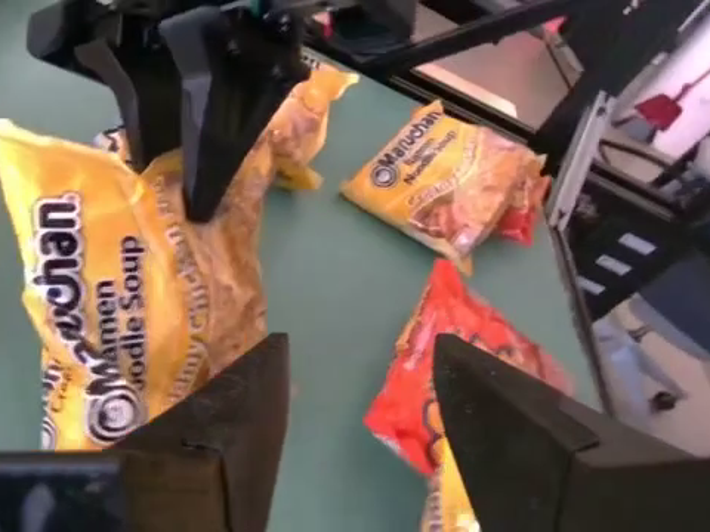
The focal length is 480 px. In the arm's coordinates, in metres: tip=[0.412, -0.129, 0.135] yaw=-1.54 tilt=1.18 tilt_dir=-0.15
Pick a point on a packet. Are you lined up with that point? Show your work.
Packet: pixel (145, 300)
Spot straight below the gripper: (217, 529)
Error right in the picture ~ -0.052 m
Error up in the picture ~ 0.052 m
Picture right, in the arm's axes = (cos(yaw), sin(yaw)) = (cos(-1.54), sin(-1.54)) = (0.031, -1.000)
Picture up, in the arm's axes = (-sin(yaw), cos(yaw)) = (1.000, 0.031)
Move = error right * picture right + error up * picture up = -0.052 * (0.031, -1.000) + 0.052 * (1.000, 0.031) = (0.050, 0.054) m
New position = tip + move = (0.412, -0.129) + (0.050, 0.054) = (0.462, -0.075) m
Length of the move = sqrt(0.050**2 + 0.054**2) = 0.074 m
Lined up (within 0.02 m)? 0.074 >= 0.02, so no
